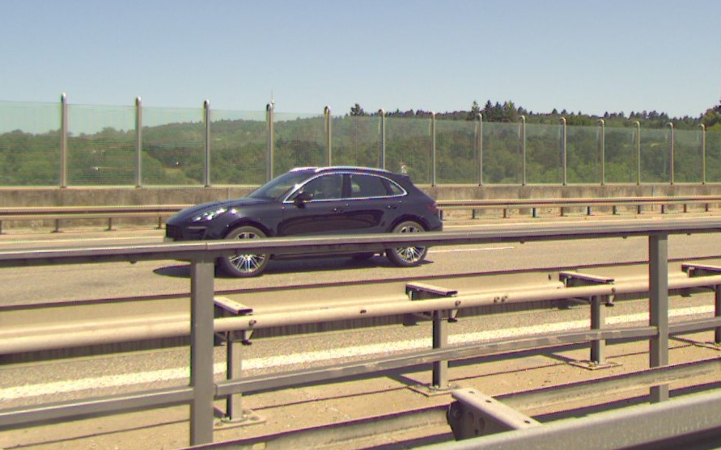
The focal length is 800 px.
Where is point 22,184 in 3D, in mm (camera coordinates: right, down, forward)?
(-8962, -1064, 21707)

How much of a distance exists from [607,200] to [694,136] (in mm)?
6266

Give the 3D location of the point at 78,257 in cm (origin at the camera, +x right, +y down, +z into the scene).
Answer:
(-499, 52, 1460)

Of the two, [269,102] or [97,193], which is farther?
[269,102]

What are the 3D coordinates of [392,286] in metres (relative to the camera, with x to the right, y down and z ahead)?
(0.43, 0.75, 10.42)

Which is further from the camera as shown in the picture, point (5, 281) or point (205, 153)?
point (205, 153)

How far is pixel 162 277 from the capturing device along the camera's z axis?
11.3 m

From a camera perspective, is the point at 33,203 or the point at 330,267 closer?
the point at 330,267

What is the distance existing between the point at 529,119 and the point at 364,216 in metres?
18.0

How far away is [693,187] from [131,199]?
2356 cm

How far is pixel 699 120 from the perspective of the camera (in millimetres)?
34096

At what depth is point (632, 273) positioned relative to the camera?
6.28 m

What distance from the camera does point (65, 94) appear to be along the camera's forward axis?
877 inches

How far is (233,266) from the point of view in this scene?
42.8 ft

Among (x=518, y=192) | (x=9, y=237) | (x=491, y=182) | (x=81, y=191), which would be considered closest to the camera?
(x=491, y=182)

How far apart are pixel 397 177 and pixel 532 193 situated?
47.2 feet

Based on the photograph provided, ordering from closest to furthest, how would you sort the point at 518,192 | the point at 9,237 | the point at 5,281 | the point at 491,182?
1. the point at 5,281
2. the point at 491,182
3. the point at 9,237
4. the point at 518,192

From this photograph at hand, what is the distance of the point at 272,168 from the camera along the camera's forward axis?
82.0 feet

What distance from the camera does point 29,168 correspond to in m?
21.9

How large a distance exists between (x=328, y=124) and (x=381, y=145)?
204cm

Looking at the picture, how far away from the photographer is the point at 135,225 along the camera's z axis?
2199 cm

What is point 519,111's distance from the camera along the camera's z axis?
29.7 meters

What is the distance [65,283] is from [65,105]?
40.6ft
